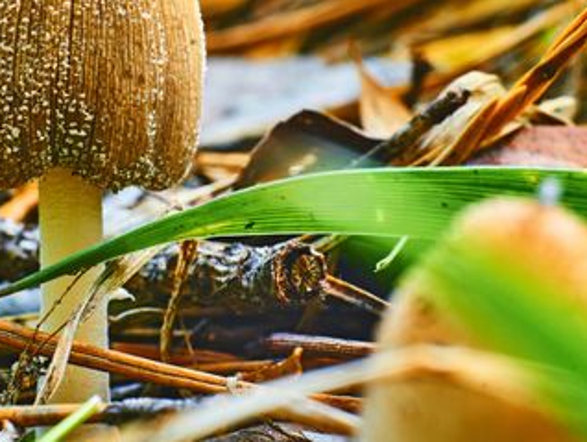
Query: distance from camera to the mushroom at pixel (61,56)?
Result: About 14.7 cm.
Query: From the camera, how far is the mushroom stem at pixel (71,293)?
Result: Close to 16.1 cm.
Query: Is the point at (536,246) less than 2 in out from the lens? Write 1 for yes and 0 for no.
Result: 0
